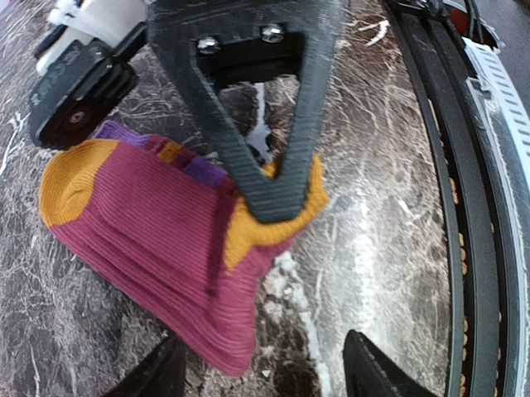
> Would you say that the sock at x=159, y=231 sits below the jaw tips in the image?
no
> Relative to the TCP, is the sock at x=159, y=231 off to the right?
no
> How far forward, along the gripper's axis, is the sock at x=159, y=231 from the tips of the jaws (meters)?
approx. 0.055 meters
